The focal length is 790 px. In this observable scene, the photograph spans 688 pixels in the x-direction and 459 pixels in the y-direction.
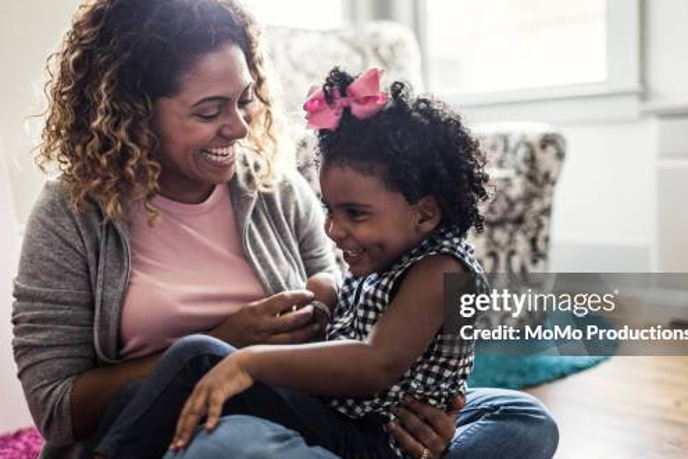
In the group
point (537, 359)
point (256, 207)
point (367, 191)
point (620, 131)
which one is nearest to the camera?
point (367, 191)

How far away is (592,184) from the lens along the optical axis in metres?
3.28

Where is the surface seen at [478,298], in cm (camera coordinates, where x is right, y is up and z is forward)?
(18, -9, 105)

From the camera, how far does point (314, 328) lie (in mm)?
1149

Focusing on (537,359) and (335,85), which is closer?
(335,85)

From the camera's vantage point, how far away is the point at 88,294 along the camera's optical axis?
1133 millimetres

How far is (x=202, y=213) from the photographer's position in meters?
1.24

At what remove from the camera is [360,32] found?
289 cm

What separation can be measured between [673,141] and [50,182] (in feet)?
6.87

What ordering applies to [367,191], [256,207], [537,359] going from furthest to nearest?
[537,359] > [256,207] > [367,191]

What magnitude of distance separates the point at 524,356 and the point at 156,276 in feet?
4.73

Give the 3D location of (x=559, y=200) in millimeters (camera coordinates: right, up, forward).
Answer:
(936, 124, 3395)

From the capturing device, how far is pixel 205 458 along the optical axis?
880 millimetres

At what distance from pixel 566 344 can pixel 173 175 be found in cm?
162

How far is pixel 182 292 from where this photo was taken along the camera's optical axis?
1.17m

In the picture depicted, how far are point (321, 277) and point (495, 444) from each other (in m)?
0.36

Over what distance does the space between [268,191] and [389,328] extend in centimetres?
40

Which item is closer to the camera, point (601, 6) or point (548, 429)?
point (548, 429)

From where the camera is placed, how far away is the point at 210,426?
2.96ft

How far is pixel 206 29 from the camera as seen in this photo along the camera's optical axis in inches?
45.4

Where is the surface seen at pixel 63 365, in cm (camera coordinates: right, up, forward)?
(-39, -19, 110)

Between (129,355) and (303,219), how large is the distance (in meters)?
0.37

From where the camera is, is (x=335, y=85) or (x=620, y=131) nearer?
(x=335, y=85)
